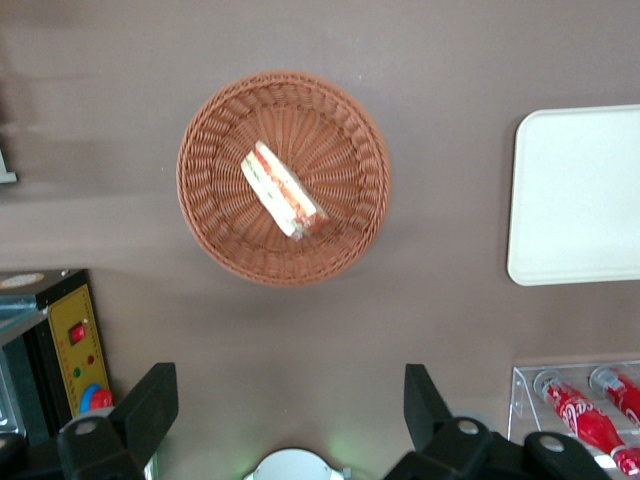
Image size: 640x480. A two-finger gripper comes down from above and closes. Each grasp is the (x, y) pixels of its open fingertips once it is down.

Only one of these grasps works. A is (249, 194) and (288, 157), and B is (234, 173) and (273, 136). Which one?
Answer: A

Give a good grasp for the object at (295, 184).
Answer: [[258, 208], [301, 171]]

